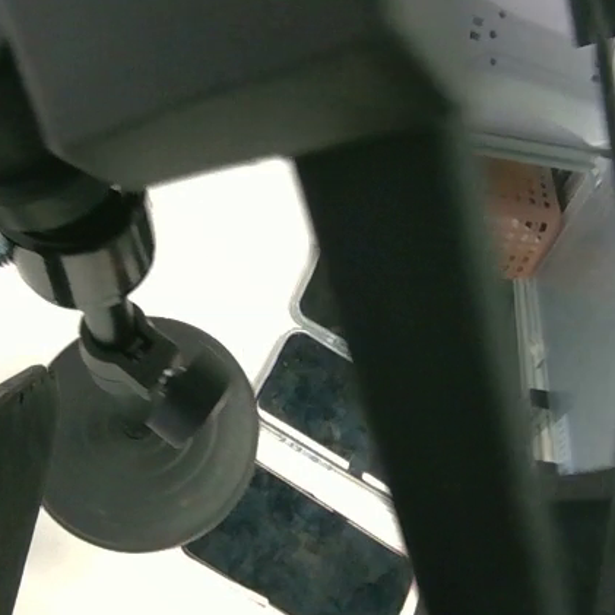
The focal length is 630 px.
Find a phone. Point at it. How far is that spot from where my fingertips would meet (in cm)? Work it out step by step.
Where the fingertips would meet: at (239, 378), depth ≈ 14.9 cm
Phone: at (282, 545), depth ≈ 38.5 cm
Forward = object depth - fingertip depth = 38.5 - 14.9 = 23.6 cm
Right of the fingertips ≈ 2.3 cm
Down from the fingertips ≈ 13.2 cm
Distance = √(forward² + right² + down²) = √(23.6² + 2.3² + 13.2²) = 27.1 cm
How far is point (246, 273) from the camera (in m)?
0.449
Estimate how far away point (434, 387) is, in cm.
5.3
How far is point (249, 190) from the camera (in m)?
0.472
